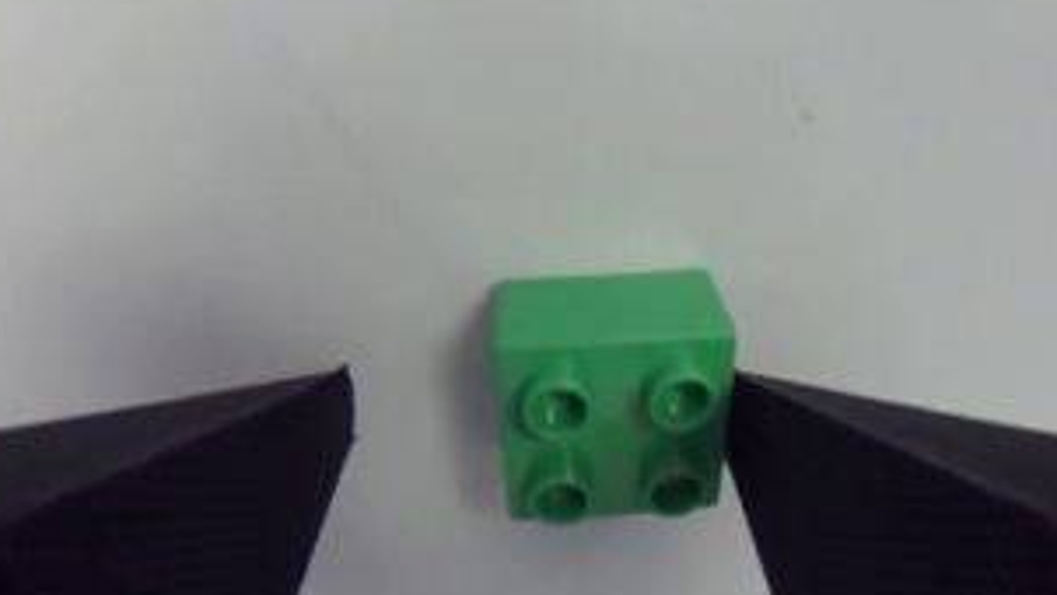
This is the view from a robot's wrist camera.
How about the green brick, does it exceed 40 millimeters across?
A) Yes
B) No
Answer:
B)
